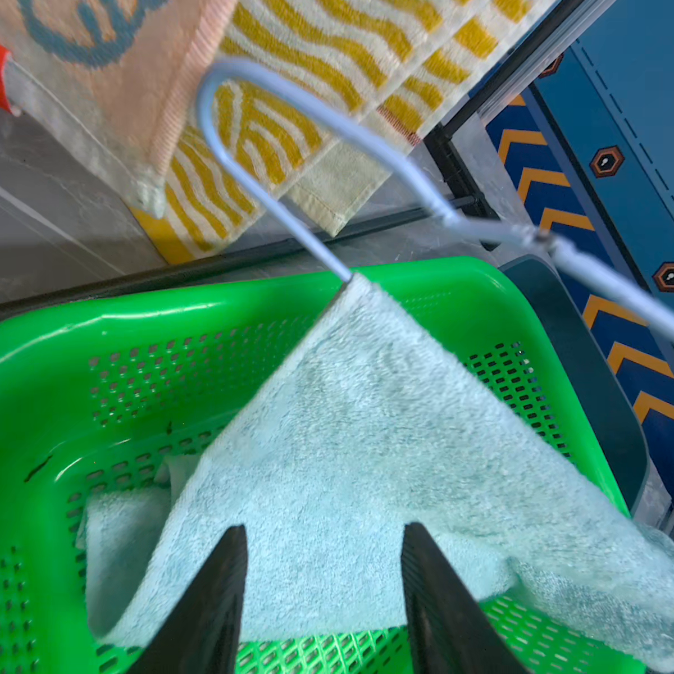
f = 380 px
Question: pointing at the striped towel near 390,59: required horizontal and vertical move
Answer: right by 1.1 inches / up by 4.4 inches

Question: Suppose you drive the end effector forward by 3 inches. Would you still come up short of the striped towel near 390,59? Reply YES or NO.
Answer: YES

